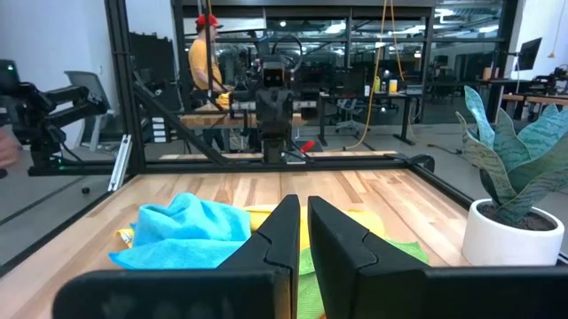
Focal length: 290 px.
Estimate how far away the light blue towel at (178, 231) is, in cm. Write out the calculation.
Real size ≈ 15.8 cm
Endpoints: (135, 231), (249, 231)
Size in the image = 249 − 135 = 114 px
Distance from the camera = focal length × real size ÷ size in the image = 290 × 15.8 ÷ 114 = 40.2 cm
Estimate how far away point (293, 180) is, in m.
0.710
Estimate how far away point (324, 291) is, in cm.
8.3
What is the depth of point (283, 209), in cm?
9.1
